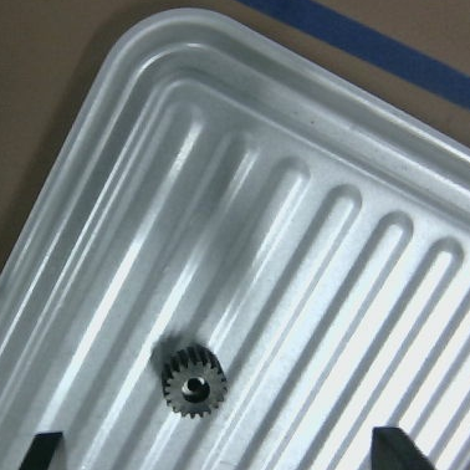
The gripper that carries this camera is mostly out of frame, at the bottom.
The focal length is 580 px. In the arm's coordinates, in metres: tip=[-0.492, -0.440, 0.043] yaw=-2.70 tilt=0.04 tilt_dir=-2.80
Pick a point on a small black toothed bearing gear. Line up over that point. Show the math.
Small black toothed bearing gear: at (193, 378)
Going straight down, the gripper lands at: (205, 406)
Offset right in the picture ≈ -0.004 m
Offset up in the picture ≈ 0.008 m
Picture right, in the arm's axes = (cos(yaw), sin(yaw)) = (cos(-2.70), sin(-2.70)) = (-0.904, -0.427)
Picture up, in the arm's axes = (-sin(yaw), cos(yaw)) = (0.427, -0.904)
Move = offset right × picture right + offset up × picture up = -0.004 × (-0.904, -0.427) + 0.008 × (0.427, -0.904) = (0.007, -0.006) m
Goal = tip + move = (-0.492, -0.440) + (0.007, -0.006) = (-0.485, -0.446) m
Distance to move = √(0.007² + (-0.006)²) = 0.009 m
Lined up already (within 0.02 m)? 0.009 < 0.02, so yes
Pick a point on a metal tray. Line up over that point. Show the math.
Metal tray: at (238, 204)
Going straight down, the gripper lands at: (205, 406)
Offset right in the picture ≈ 0.012 m
Offset up in the picture ≈ 0.066 m
Picture right, in the arm's axes = (cos(yaw), sin(yaw)) = (cos(-2.70), sin(-2.70)) = (-0.904, -0.427)
Picture up, in the arm's axes = (-sin(yaw), cos(yaw)) = (0.427, -0.904)
Move = offset right × picture right + offset up × picture up = 0.012 × (-0.904, -0.427) + 0.066 × (0.427, -0.904) = (0.017, -0.065) m
Goal = tip + move = (-0.492, -0.440) + (0.017, -0.065) = (-0.475, -0.505) m
Distance to move = √(0.017² + (-0.065)²) = 0.067 m
Lined up already (within 0.02 m)? 0.067 ≥ 0.02, so no
